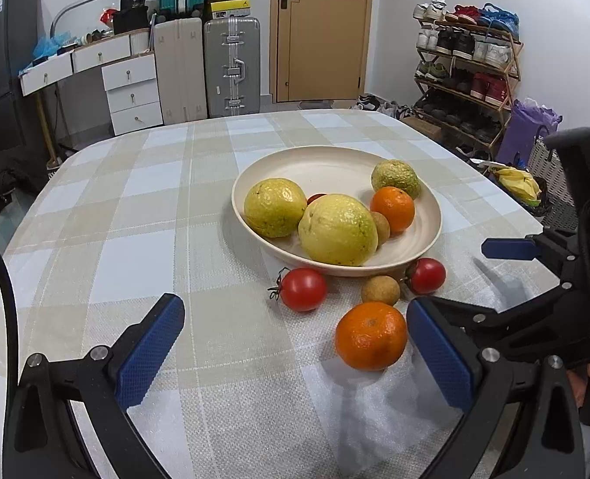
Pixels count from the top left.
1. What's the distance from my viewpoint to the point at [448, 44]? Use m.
Roughly 1.025 m from the viewpoint.
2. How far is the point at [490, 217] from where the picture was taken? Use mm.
Around 266 mm.
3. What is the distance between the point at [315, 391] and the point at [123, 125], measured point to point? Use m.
Around 1.790 m, point to point.
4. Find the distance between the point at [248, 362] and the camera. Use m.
It's 0.148 m away.
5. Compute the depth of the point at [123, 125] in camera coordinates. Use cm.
Roughly 131.7 cm.
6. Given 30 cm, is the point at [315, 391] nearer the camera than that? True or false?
true
